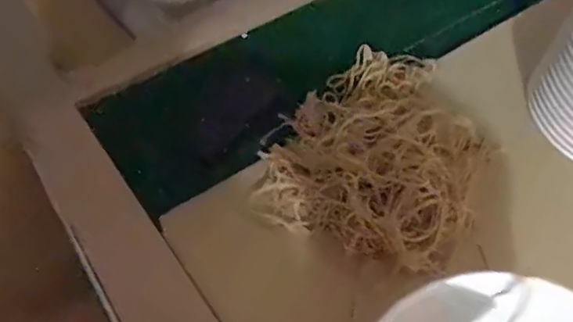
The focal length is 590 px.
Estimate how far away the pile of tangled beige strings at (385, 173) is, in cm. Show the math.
Edge pixels: (257, 153), (471, 217)
Physical size ≈ 18.3 cm
Apparent size = √((471 - 257)² + (217 - 153)²) = 223 px
Distance from the camera = focal length × physical size / apparent size = 590 × 18.3 / 223 = 48.4 cm
